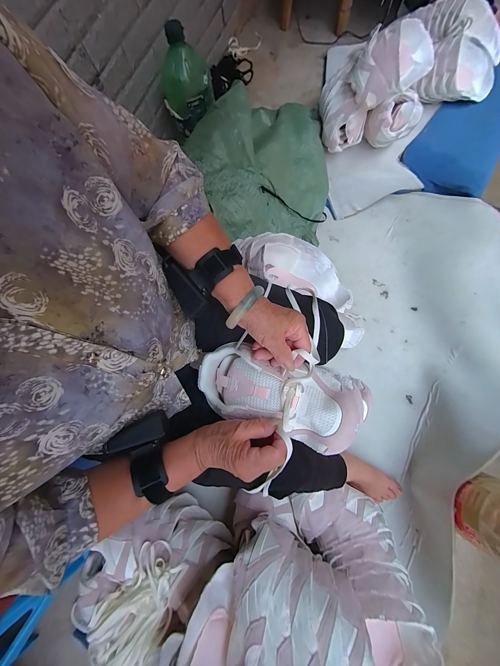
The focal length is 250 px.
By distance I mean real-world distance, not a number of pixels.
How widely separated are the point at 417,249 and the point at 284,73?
3.176ft

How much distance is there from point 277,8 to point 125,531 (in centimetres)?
205.4

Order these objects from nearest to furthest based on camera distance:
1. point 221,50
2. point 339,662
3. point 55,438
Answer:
point 55,438 → point 339,662 → point 221,50

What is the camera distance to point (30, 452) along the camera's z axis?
196 mm

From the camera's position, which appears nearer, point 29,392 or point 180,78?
point 29,392

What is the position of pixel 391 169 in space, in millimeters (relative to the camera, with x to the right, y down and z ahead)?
(508, -592, 886)

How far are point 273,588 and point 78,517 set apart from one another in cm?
37.7

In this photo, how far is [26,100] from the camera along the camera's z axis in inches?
5.43

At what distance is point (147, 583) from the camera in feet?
1.669

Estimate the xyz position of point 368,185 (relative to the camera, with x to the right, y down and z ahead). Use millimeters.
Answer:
(423, -534, 881)

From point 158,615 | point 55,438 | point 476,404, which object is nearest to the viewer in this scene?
point 55,438

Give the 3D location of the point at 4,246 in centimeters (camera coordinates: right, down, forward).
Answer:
(-15.1, -5.4, 14.6)

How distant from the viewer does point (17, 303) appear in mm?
156

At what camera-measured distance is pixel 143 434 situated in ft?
0.988

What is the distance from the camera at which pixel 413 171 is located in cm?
87.8

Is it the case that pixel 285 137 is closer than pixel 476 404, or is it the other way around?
pixel 476 404

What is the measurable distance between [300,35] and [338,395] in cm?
162.8

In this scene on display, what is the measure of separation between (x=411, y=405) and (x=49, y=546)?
0.834 metres

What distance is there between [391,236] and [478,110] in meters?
0.547

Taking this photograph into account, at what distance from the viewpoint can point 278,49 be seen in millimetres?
1072

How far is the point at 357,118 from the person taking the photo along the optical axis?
77.4 centimetres

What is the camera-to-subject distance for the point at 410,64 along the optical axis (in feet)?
2.530

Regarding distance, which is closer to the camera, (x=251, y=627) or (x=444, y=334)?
(x=251, y=627)
